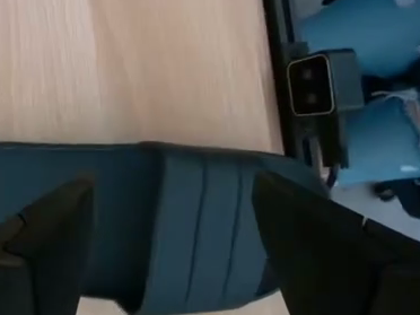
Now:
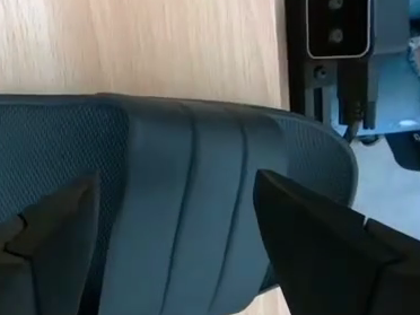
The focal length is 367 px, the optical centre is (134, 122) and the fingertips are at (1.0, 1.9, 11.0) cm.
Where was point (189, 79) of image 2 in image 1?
[203, 131]
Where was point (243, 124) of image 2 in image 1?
[239, 162]
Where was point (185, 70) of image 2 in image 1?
[200, 125]
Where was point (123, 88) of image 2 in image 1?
[157, 138]
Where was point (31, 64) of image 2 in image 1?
[89, 124]
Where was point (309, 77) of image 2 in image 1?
[298, 129]
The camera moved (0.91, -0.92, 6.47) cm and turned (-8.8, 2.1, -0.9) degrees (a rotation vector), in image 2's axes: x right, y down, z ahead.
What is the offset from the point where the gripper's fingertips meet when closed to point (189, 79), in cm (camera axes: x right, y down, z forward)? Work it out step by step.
Match in image 1: (203, 131)
Lens distortion: small
Corrected for the turn = (203, 131) rotated by (8.8, -2.1, 0.9) degrees = (190, 75)
Disparity in y = 75 − 79 = -4 px, too small to triangulate
Depth ≈ 17.4 cm
Right of the camera = (x − centre x) × depth / focal length = (189 − 134) × 17.4 / 367 = 2.6 cm
Down from the camera = (y − centre y) × depth / focal length = (79 − 122) × 17.4 / 367 = -2.0 cm
Offset = (right, down, depth) − fingertips = (2.6, -2.0, 17.4) − (1.0, 1.9, 11.0) = (1.6, -3.9, 6.4) cm
Between the fingers? no
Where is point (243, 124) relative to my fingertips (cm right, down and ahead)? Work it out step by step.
Match in image 1: (239, 162)
Lens distortion: small
Corrected for the turn = (239, 162) rotated by (8.8, -2.1, 0.9) degrees = (224, 107)
Disparity in x = 224 − 243 = -19 px
Pixels from centre = 224 − 134 = 90 px
Depth = (focal length × move right − pixels from centre × move ahead) / disparity = (367 × 0.91 − 90 × 6.47) / (-19) = (333.97 − 582.3) / (-19) = -248.33 / (-19) = 13.1 cm
Right of the camera = (x − centre x) × depth / focal length = (243 − 134) × 13.1 / 367 = 3.9 cm
Down from the camera = (y − centre y) × depth / focal length = (124 − 122) × 13.1 / 367 = 0.1 cm
Offset = (right, down, depth) − fingertips = (3.9, 0.1, 13.1) − (1.0, 1.9, 11.0) = (2.9, -1.8, 2.1) cm
Between the fingers? no
